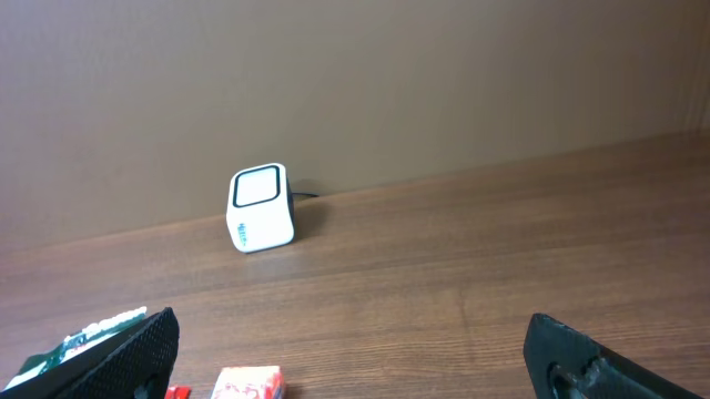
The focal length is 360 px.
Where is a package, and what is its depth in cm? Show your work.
Position in the image: (250, 382)
Opposite edges: (216, 382), (283, 382)
Apparent size = 283 - 216 = 67 px
Real size ~ 5.0 cm
Depth = focal length * real size / apparent size = 360 * 5.0 / 67 = 26.9 cm
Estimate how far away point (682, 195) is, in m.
0.428
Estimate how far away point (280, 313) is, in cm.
38.9
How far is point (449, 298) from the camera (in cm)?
35.5
